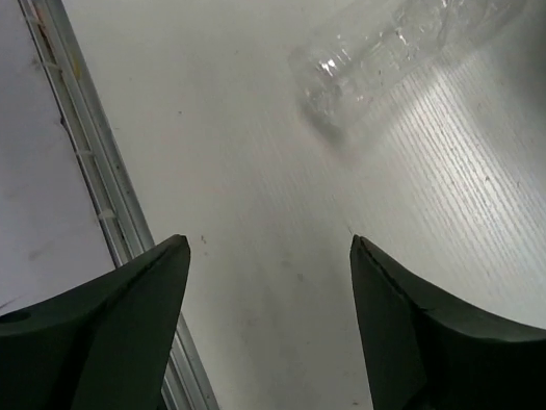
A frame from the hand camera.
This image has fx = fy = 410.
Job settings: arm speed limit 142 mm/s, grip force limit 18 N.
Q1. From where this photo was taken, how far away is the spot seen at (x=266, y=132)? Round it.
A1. ~33 cm

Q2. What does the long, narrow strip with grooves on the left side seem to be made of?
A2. It seems to be made of metal.

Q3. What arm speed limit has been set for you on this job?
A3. The arm speed limit is 142 mm/s.

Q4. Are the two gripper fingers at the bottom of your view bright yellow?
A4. No, they're black.

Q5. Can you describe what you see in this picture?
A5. Between and beyond your two dark gripper fingers is a pale, marked surface with a clear, shiny plastic-looking object lying near the top and a grooved grey strip along the left.

